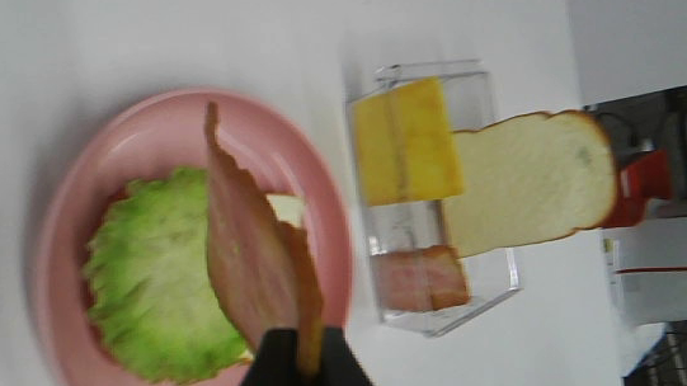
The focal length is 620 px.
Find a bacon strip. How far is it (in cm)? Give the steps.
Location: (423, 279)
Endpoints: (416, 250), (427, 310)
Apparent size = √((427 - 416)² + (310 - 250)²) = 61 px
True size ≈ 4.3 cm
Distance from the camera = focal length · true size / apparent size = 620 · 4.3 / 61 = 43.7 cm
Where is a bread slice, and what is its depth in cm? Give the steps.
Location: (539, 169)
Endpoints: (514, 117), (538, 241)
Apparent size = √((538 - 514)² + (241 - 117)²) = 126 px
True size ≈ 10.1 cm
Distance from the camera = focal length · true size / apparent size = 620 · 10.1 / 126 = 49.7 cm
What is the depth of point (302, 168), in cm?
41.2
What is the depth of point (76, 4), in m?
0.34
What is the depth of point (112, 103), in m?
0.35
